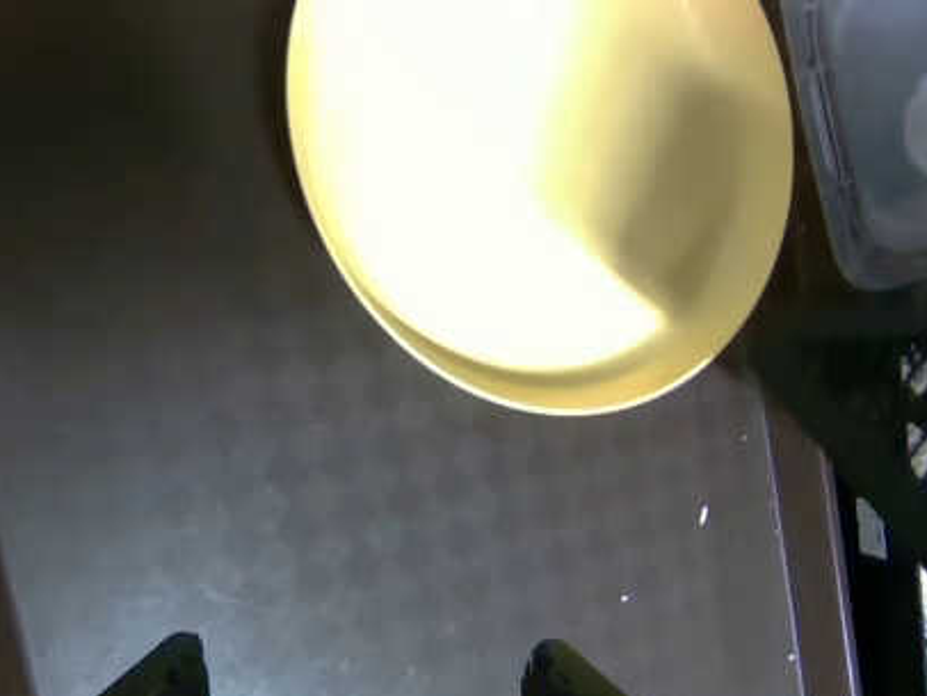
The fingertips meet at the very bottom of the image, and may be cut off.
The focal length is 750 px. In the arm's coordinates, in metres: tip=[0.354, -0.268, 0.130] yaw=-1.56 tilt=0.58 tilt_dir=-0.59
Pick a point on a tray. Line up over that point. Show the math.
Tray: at (197, 466)
Where the gripper would land: (208, 529)
Gap right in the image ≈ -0.004 m
Gap up in the image ≈ 0.018 m
Image right, in the arm's axes = (cos(yaw), sin(yaw)) = (cos(-1.56), sin(-1.56)) = (0.011, -1.000)
Image up, in the arm's axes = (-sin(yaw), cos(yaw)) = (1.000, 0.011)
Move = gap right × image right + gap up × image up = -0.004 × (0.011, -1.000) + 0.018 × (1.000, 0.011) = (0.018, 0.004) m
New position = tip + move = (0.354, -0.268) + (0.018, 0.004) = (0.372, -0.264) m
Length of the move = √(0.018² + 0.004²) = 0.018 m
Already lined up (within 0.02 m)? 0.018 < 0.02, so yes
